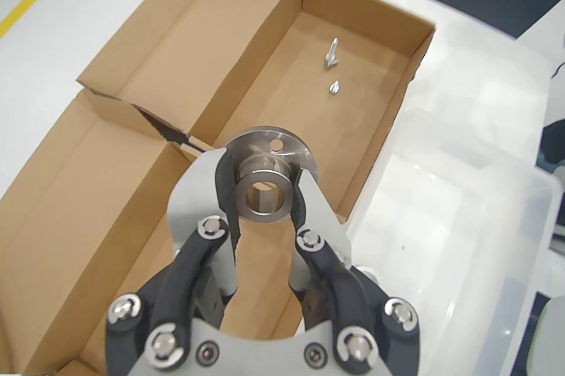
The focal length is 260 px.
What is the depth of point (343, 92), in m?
0.39
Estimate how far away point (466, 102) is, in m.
0.39
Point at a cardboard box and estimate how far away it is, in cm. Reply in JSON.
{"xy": [223, 51], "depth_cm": 35.2}
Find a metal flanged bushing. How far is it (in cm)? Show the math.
Position in the image: (259, 176)
Edges: (265, 126), (282, 218)
Span in pixels = sqrt((282 - 265)^2 + (218 - 126)^2) = 94 px
True span ≈ 5.1 cm
Distance = focal length * true span / span in pixels = 260 * 5.1 / 94 = 14.1 cm
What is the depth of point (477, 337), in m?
0.30
